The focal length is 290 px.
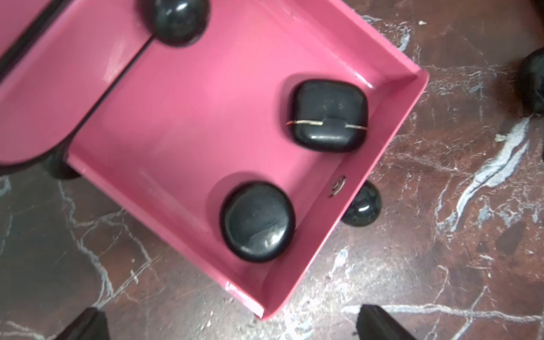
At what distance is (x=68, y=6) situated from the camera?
8.3cm

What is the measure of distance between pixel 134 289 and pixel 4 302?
0.087 m

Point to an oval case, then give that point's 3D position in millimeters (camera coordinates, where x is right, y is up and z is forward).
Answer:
(257, 221), at (-10, -29, 182)

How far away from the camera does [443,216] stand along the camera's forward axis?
0.772ft

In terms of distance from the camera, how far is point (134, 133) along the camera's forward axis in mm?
184

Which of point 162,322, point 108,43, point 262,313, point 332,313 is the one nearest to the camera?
point 108,43

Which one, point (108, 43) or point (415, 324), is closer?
point (108, 43)

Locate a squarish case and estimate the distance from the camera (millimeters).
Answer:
(329,115), 189 millimeters

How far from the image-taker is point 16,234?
0.180 m

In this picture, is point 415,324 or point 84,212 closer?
point 84,212

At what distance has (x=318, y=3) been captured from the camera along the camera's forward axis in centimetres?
18.9

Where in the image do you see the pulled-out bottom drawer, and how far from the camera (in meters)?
(198,120), 0.194 meters

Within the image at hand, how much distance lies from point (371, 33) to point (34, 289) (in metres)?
0.273

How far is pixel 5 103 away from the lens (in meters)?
0.085

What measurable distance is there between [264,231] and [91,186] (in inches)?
4.93

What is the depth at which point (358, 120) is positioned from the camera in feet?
0.637

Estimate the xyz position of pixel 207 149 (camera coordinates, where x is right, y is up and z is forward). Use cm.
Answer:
(-4.5, 1.3, 19.5)

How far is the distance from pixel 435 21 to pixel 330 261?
0.192 m

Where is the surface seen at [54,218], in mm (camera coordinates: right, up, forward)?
(-152, -32, 185)

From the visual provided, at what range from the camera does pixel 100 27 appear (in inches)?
3.99
